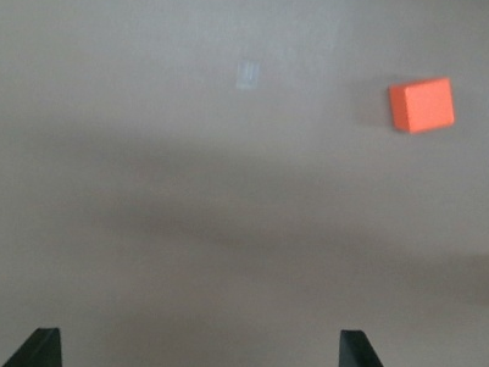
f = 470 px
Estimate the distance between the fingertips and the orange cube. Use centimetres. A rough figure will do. 42 centimetres.
